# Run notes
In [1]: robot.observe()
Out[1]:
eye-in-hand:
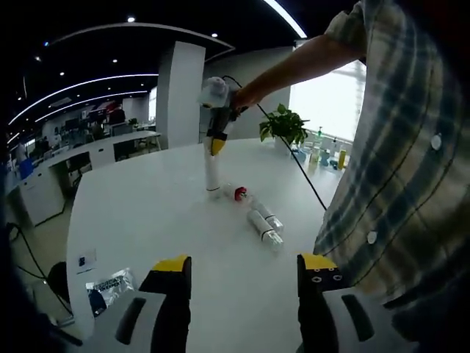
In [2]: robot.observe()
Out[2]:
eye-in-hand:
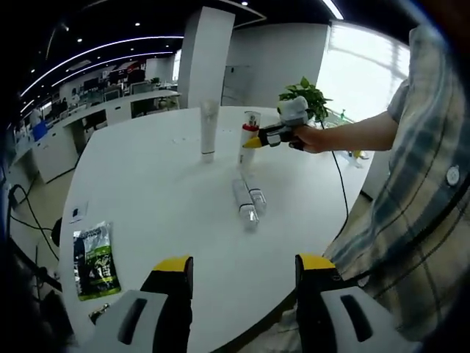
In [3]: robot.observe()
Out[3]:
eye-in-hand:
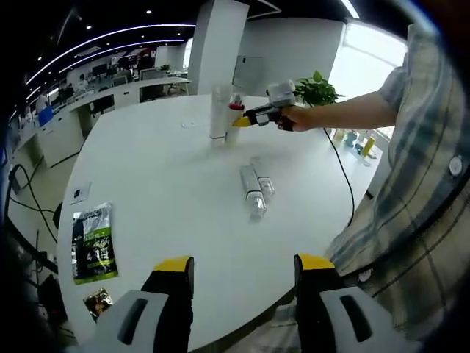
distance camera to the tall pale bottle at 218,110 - 362 millimeters
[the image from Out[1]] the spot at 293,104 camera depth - 2291 millimeters
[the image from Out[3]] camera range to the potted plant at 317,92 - 806 millimeters
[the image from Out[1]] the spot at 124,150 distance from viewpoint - 2355 millimeters
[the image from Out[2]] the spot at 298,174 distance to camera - 483 millimeters
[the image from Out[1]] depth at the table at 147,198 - 431 millimeters
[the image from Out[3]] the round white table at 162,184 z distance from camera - 302 millimeters
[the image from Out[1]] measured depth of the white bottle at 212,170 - 425 millimeters
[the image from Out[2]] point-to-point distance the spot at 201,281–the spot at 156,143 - 523 millimeters
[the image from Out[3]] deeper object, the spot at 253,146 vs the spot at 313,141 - The spot at 313,141
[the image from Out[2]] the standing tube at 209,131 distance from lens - 387 millimeters
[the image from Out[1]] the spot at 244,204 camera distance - 460 millimeters
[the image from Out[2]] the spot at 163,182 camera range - 359 millimeters
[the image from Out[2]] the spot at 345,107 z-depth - 1727 millimeters
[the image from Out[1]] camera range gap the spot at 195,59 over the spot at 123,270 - 1868 millimeters
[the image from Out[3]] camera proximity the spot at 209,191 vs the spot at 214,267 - The spot at 214,267
